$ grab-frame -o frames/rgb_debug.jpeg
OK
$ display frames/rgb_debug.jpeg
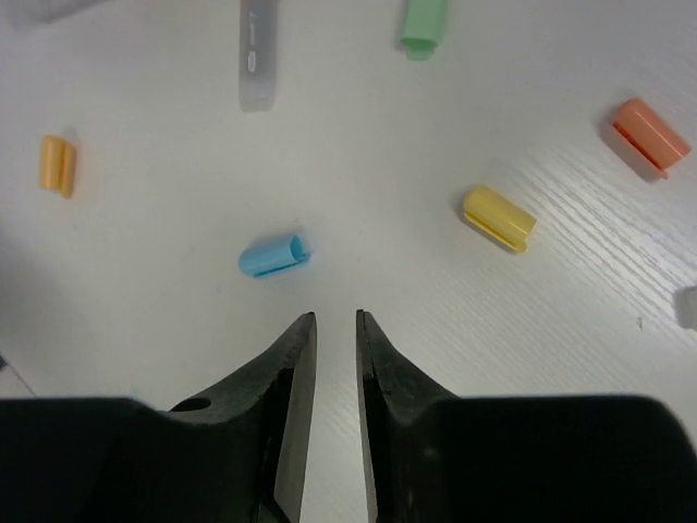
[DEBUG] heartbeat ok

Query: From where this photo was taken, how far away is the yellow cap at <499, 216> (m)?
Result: roughly 0.238 meters
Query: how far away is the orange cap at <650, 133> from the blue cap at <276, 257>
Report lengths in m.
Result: roughly 0.218 meters
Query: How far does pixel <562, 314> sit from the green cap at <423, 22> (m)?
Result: roughly 0.187 meters
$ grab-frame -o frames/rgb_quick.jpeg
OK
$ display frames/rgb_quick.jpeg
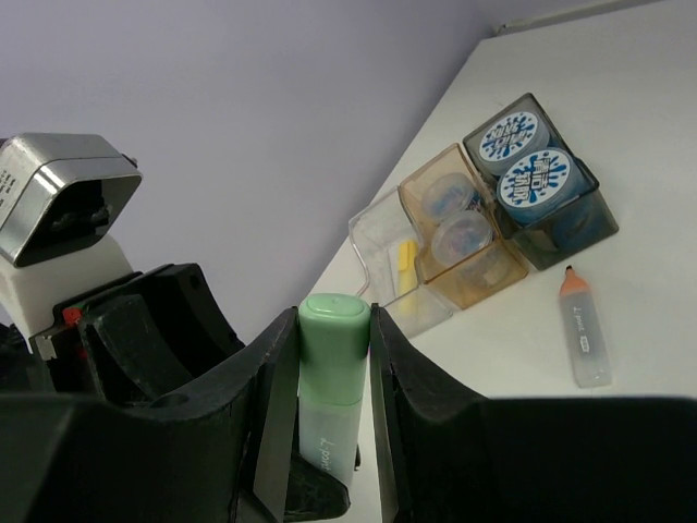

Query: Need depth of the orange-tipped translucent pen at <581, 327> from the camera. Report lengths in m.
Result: roughly 0.324 meters
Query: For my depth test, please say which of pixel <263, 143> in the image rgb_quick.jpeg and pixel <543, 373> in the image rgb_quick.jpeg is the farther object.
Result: pixel <263, 143> in the image rgb_quick.jpeg
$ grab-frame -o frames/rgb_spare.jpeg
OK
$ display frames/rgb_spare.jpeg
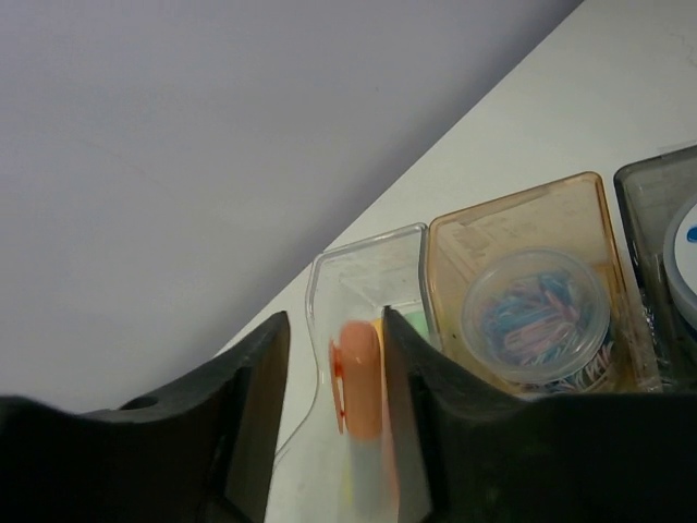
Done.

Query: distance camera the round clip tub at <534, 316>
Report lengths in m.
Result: roughly 0.177 meters
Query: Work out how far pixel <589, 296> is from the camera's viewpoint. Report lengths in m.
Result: roughly 0.163 meters
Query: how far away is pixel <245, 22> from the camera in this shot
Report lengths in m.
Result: roughly 0.287 meters
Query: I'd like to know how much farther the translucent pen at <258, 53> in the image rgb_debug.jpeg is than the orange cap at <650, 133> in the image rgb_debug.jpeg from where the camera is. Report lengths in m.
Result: roughly 0.063 meters
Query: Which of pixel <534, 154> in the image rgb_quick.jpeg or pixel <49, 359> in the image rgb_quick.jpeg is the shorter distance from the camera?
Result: pixel <49, 359> in the image rgb_quick.jpeg
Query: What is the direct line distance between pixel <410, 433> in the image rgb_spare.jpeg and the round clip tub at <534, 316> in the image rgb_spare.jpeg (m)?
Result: roughly 0.118 meters
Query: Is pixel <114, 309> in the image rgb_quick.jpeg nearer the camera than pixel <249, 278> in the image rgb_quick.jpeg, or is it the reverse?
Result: pixel <114, 309> in the image rgb_quick.jpeg
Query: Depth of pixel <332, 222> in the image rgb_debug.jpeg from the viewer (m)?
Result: roughly 0.282 meters
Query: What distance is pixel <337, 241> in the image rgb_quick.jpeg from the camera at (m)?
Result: roughly 0.676 meters
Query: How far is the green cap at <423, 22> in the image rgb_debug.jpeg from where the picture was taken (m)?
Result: roughly 0.247 meters
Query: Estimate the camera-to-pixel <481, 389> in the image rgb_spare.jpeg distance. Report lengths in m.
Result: roughly 0.080 meters
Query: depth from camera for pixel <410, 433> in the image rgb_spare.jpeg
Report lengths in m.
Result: roughly 0.079 meters
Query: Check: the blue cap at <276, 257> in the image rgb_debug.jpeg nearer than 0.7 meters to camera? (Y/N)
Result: Y
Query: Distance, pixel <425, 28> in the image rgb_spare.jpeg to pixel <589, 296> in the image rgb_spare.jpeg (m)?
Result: roughly 0.258 meters
